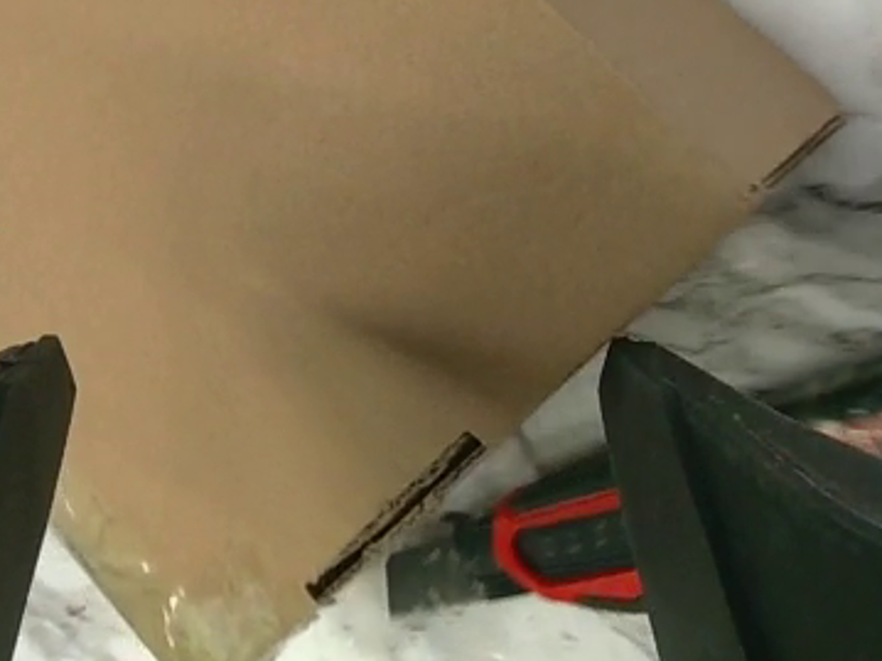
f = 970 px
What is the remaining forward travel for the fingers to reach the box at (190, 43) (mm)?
53

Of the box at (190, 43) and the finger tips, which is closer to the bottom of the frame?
the finger tips

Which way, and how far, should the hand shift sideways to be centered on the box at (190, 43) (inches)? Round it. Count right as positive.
-1

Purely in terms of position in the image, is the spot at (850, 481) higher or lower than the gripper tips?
lower

